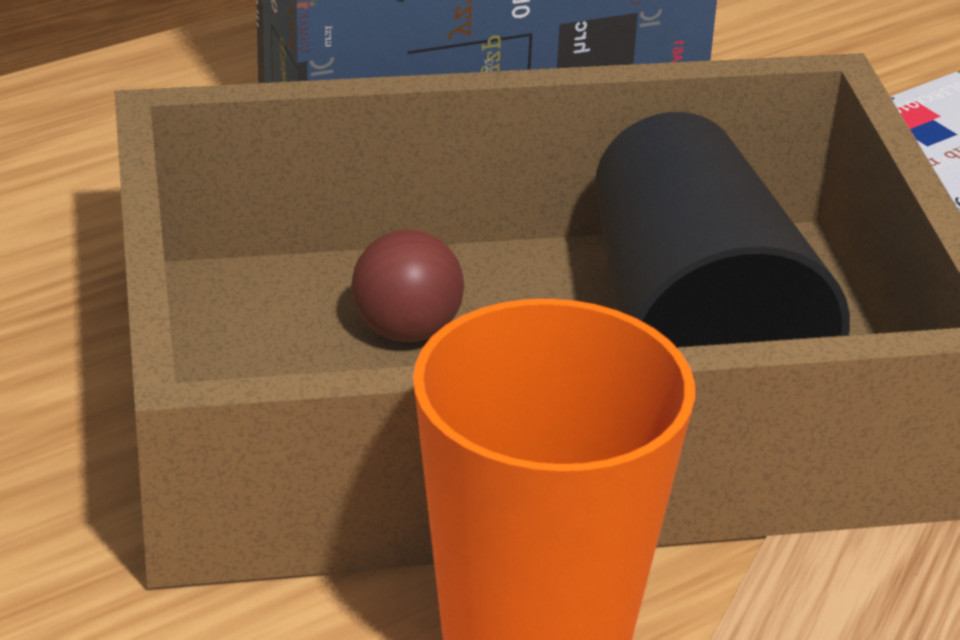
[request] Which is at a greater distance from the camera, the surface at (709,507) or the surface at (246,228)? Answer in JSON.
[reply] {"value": "surface at (246,228)"}
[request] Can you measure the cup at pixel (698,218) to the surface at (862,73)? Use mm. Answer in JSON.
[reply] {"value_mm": 139}
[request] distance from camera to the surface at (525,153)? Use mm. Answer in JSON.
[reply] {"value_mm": 898}
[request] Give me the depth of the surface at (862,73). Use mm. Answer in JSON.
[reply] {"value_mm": 898}
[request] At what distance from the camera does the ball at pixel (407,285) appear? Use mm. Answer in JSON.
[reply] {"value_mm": 835}
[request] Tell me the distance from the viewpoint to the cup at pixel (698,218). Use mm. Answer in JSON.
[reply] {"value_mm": 799}
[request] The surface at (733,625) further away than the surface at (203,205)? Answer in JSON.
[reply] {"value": false}
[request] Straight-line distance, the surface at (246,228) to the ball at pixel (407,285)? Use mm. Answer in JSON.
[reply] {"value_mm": 94}
